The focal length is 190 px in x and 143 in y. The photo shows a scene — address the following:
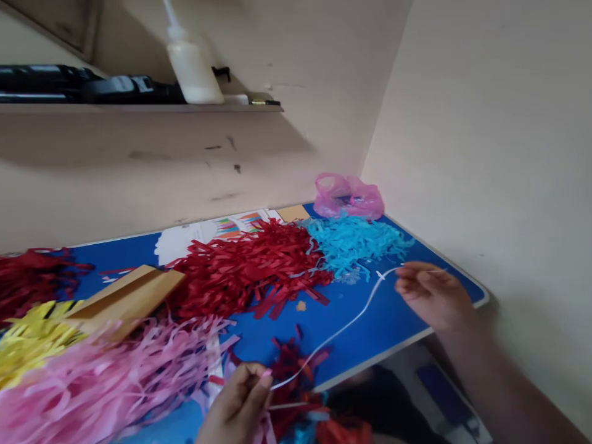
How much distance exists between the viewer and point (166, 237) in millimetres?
612

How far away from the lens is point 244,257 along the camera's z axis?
49.1 cm

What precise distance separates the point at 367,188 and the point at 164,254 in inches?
25.20

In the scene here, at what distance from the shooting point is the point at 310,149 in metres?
0.586

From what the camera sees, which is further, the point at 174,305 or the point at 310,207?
the point at 310,207

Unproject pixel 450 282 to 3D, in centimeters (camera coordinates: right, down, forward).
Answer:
(20.6, 10.6, 23.7)

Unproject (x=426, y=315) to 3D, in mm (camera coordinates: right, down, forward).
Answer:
(178, 169, 245)

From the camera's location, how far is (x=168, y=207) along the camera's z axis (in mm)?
602

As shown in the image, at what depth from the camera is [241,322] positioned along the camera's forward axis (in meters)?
0.404

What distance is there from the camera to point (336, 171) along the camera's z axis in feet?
2.183

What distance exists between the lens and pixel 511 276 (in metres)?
0.441

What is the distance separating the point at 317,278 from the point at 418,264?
267mm

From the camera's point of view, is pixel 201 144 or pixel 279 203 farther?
pixel 279 203

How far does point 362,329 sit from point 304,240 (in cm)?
30.4

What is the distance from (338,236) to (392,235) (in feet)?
0.488

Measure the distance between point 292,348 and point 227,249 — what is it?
12.01 inches

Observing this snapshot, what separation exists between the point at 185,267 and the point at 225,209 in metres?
0.266

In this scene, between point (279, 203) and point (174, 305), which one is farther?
point (279, 203)

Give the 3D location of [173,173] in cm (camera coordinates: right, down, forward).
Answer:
(-30.2, -16.0, 52.5)

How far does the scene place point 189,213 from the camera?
2.121 ft

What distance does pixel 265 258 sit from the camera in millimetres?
487
